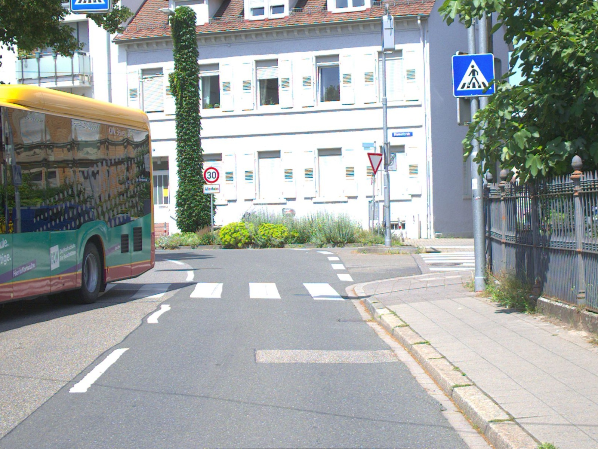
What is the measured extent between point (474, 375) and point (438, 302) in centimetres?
720

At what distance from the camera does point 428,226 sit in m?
48.1

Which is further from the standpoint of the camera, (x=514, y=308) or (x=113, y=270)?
(x=113, y=270)

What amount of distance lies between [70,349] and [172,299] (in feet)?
22.3

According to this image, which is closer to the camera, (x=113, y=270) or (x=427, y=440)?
(x=427, y=440)

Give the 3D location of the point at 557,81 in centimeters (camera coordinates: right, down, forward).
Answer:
(293, -161, 1449)

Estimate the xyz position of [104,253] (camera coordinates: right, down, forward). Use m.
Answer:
(-2.98, 0.44, 19.59)

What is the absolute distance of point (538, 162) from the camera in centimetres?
1378

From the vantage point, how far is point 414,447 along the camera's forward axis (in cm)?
794

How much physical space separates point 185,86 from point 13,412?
37.9 m

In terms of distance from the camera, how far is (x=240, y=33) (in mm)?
50883

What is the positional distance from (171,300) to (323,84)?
101 feet

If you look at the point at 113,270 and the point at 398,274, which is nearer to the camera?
the point at 113,270

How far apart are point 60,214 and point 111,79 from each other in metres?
36.6

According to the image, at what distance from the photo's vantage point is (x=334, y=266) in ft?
93.4

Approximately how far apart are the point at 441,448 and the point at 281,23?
43.6 meters

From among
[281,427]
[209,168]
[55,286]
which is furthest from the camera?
[209,168]

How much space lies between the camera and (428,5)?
48.4 meters

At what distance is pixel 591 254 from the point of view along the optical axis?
12.6 metres

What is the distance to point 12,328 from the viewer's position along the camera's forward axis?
50.5 feet

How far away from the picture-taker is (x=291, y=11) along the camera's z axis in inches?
2207

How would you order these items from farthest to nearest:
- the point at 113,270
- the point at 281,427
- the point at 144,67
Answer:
1. the point at 144,67
2. the point at 113,270
3. the point at 281,427

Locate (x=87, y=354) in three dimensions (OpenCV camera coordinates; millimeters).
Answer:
(-2121, 1287, 12827)
